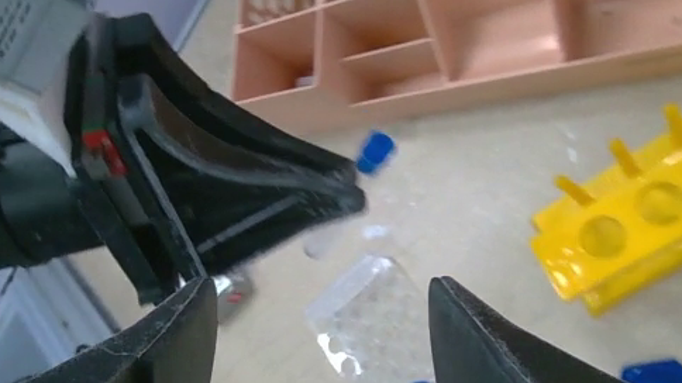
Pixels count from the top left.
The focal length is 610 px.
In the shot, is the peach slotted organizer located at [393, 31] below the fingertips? no
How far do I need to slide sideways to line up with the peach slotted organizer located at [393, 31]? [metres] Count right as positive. +0.052
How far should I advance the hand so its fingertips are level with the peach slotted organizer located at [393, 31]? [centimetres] 33.3
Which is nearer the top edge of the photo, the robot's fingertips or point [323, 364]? the robot's fingertips
